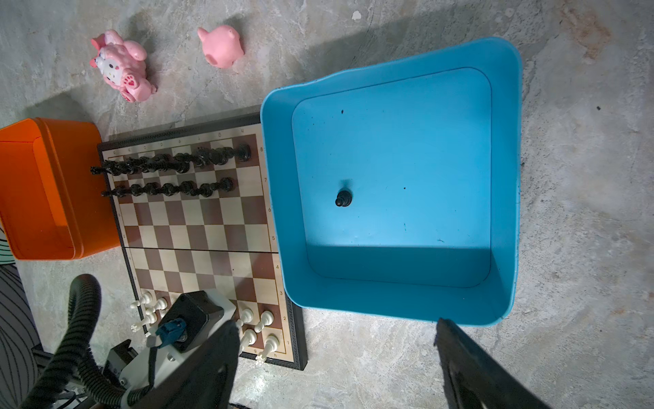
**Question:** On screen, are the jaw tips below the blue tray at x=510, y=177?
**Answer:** yes

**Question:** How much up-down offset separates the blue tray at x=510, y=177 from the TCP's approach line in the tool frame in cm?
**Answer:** 3.1 cm up

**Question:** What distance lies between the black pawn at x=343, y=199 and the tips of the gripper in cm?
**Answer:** 14.3 cm

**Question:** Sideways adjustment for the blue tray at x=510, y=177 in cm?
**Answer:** 12.0 cm right

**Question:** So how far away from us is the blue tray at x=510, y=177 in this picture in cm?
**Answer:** 15.7 cm

